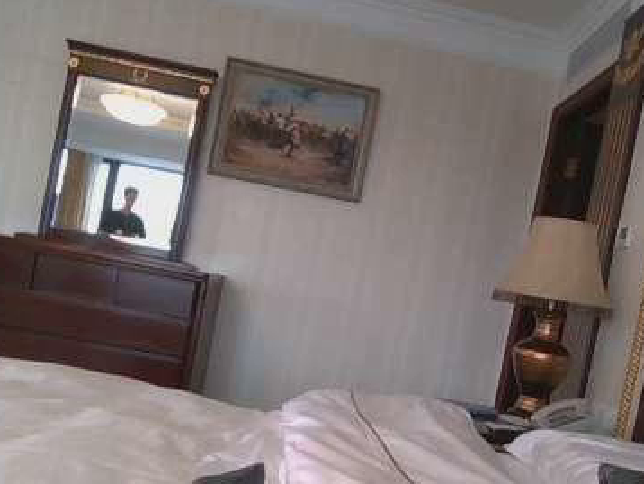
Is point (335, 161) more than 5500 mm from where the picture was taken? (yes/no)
No
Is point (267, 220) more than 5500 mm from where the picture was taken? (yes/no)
No
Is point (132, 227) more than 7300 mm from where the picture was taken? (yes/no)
No
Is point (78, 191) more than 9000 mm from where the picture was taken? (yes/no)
No
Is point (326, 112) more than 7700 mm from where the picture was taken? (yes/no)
No
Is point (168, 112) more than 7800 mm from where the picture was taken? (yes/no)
No
